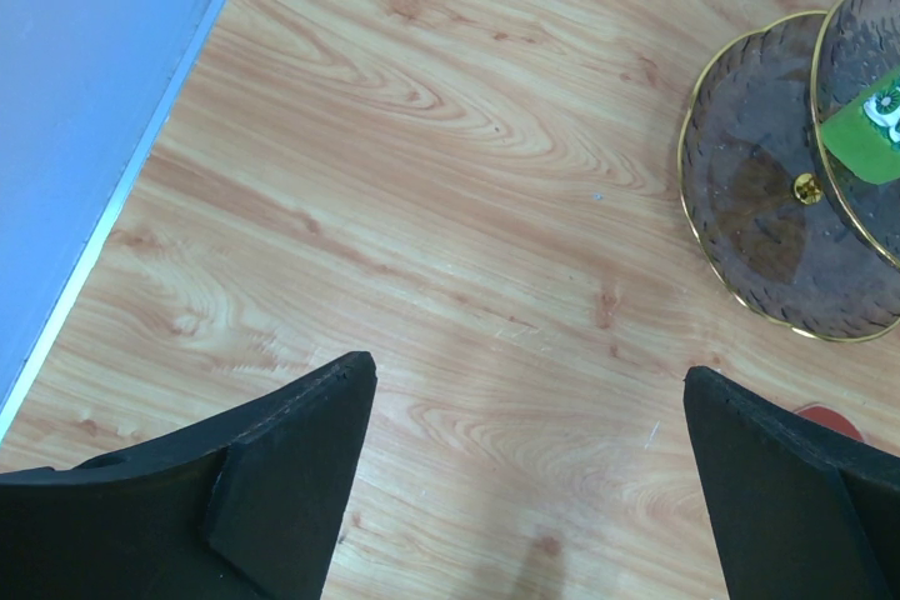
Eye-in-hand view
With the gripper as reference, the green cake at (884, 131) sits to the right.
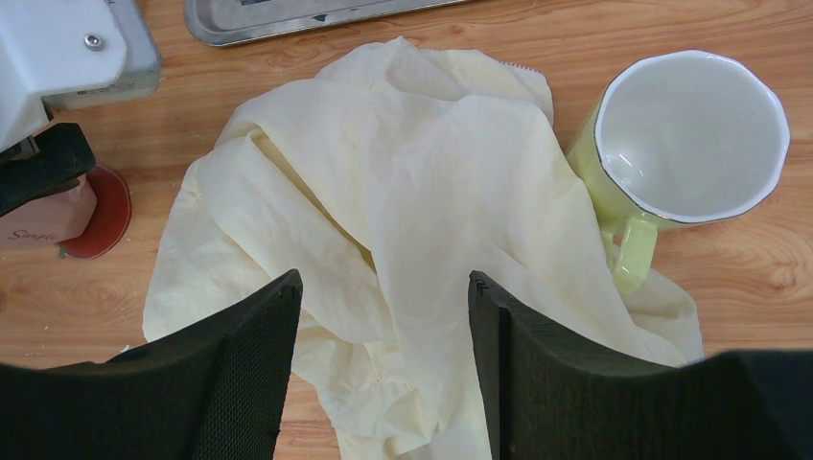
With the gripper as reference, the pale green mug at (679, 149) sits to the right.
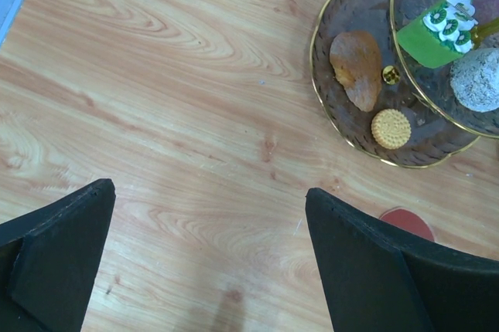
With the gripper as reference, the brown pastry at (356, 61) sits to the right.
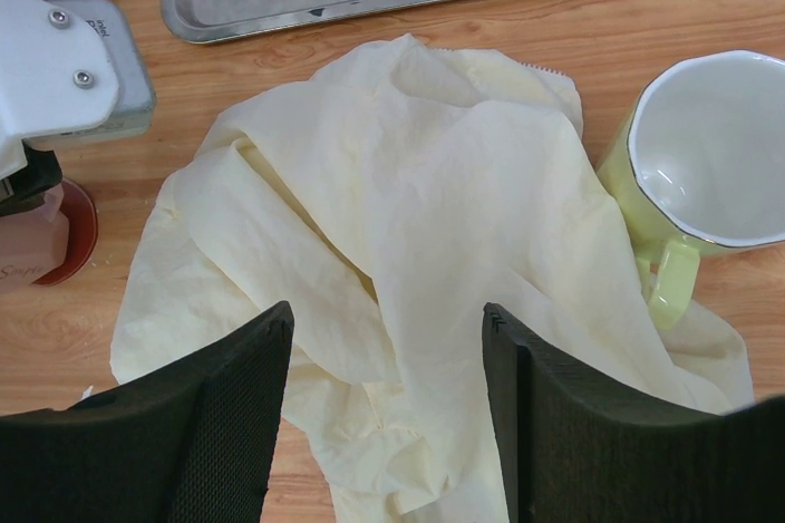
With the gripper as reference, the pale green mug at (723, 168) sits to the right.
